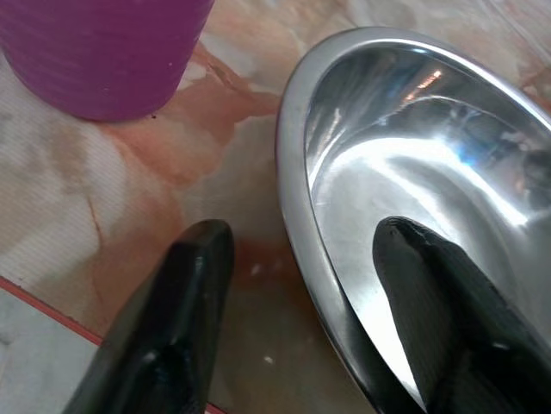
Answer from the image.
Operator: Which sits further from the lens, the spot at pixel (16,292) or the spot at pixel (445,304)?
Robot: The spot at pixel (16,292)
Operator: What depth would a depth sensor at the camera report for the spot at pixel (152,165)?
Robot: 0.123 m
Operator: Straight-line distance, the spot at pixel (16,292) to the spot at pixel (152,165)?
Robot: 0.055 m
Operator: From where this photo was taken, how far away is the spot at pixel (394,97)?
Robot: 0.155 m
